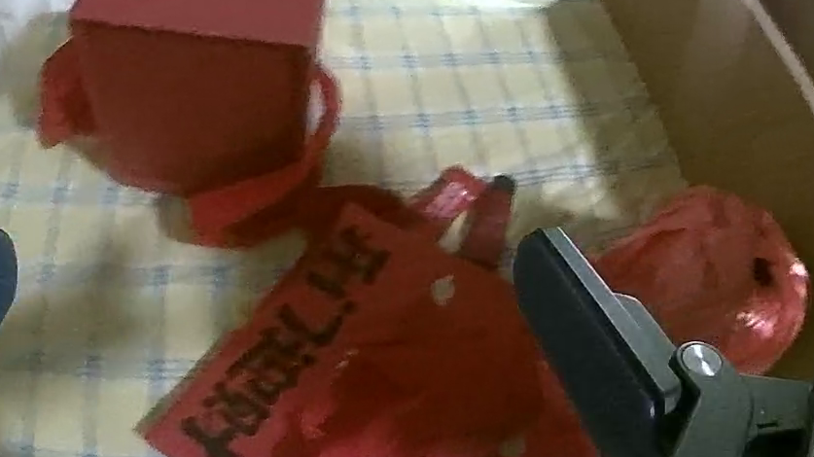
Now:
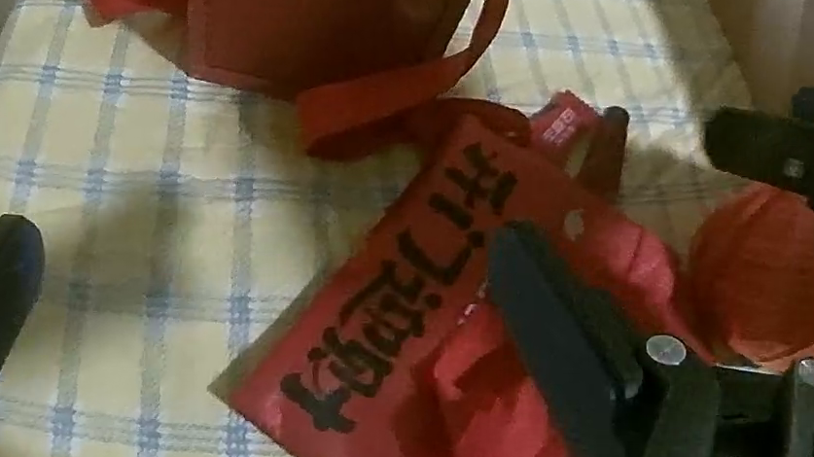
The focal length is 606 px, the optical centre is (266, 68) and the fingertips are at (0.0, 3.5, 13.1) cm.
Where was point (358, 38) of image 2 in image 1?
[229, 152]
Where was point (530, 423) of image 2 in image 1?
out of view
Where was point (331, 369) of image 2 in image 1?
[220, 414]
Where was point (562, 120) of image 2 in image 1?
[446, 194]
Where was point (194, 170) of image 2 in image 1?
[122, 262]
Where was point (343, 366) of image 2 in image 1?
[230, 411]
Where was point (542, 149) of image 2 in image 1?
[421, 223]
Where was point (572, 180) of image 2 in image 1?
[446, 250]
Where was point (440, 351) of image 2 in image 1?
[310, 400]
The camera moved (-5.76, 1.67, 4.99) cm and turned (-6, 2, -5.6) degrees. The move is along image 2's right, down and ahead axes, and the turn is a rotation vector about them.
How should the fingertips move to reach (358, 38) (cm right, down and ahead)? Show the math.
In image 1: (229, 152)
Lens distortion: small
Without the rotation = (229, 152) rotated by (6, -2, 5.6) degrees = (203, 83)
Parallax in x = 203 − 358 = -155 px
Pixels from centre = 203 − 266 = -63 px
Depth = (focal length × move right − pixels from centre × move ahead) / parallax = (606 × (-5.76) − (-63) × 4.99) / (-155) = (-3490.56 − (-314.37)) / (-155) = -3176.19 / (-155) = 20.5 cm
Right of the camera = (x − centre x) × depth / focal length = (358 − 266) × 20.5 / 606 = 3.1 cm
Down from the camera = (y − centre y) × depth / focal length = (38 − 68) × 20.5 / 606 = -1.0 cm
Offset = (right, down, depth) − fingertips = (3.1, -1.0, 20.5) − (0.0, 3.5, 13.1) = (3.1, -4.5, 7.4) cm
Is that point where the fingertips would close? no
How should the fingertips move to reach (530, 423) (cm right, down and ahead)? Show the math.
In image 1: out of view, so can't triangulate
Depth ≈ 14.4 cm
Right of the camera ≈ 7.8 cm
Down from the camera ≈ 10.5 cm
Offset = (right, down, depth) − fingertips = (7.8, 10.5, 14.4) − (0.0, 3.5, 13.1) = (7.8, 7.0, 1.3) cm
Is that point where the fingertips would close? no
